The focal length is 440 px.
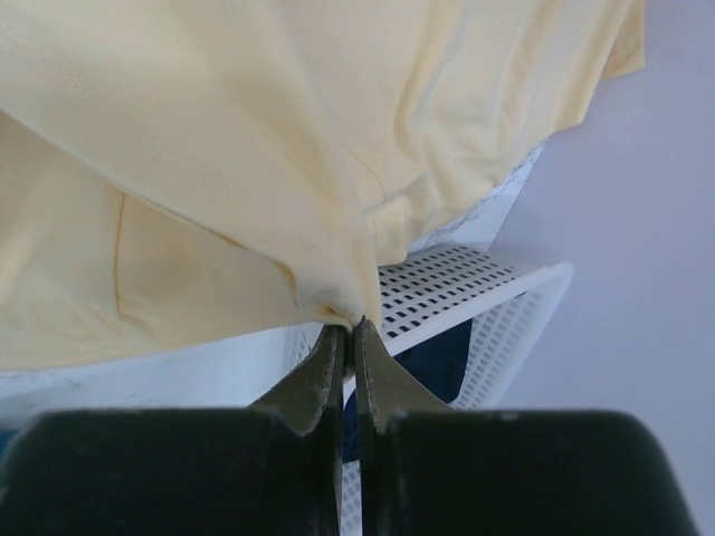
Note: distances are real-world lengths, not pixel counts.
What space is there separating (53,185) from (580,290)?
1.417 feet

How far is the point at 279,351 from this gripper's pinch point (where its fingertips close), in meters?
0.231

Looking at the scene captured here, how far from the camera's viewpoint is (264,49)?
171 mm

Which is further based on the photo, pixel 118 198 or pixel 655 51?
pixel 655 51

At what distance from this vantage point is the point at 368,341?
0.120m

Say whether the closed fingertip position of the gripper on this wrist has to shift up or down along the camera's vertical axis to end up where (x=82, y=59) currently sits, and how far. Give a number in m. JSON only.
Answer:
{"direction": "up", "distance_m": 0.091}

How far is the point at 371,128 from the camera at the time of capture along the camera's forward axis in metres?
0.284

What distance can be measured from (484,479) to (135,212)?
0.220m

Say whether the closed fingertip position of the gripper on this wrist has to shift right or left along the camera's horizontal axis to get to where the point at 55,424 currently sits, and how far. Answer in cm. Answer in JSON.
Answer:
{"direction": "left", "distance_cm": 2.2}

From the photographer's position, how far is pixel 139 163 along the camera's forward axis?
15.9 centimetres

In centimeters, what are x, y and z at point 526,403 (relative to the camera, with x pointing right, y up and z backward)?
(19.1, -15.0, -48.4)

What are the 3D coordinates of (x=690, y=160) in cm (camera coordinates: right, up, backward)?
(27.4, 8.9, -35.3)

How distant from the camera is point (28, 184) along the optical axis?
0.607 ft

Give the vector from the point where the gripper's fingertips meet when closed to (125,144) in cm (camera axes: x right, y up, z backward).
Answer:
(-8.1, 6.6, -0.7)

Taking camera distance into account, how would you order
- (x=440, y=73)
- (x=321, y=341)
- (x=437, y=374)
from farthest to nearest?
(x=437, y=374) > (x=440, y=73) > (x=321, y=341)

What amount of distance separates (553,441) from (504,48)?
1.136ft

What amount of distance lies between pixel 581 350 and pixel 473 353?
10.8 centimetres

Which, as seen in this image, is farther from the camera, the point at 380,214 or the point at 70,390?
the point at 380,214

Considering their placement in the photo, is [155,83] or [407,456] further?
[155,83]

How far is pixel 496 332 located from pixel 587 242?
0.406 ft

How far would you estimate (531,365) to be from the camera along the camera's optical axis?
47.7 cm

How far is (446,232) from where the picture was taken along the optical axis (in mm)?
419

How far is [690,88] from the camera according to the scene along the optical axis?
0.350 m

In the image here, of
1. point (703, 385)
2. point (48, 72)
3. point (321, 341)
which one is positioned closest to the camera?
point (321, 341)

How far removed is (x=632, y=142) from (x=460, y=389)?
0.308 meters

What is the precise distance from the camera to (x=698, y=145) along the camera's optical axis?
349 millimetres

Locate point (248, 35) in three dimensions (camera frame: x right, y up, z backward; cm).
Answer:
(-4.1, 9.1, -16.8)
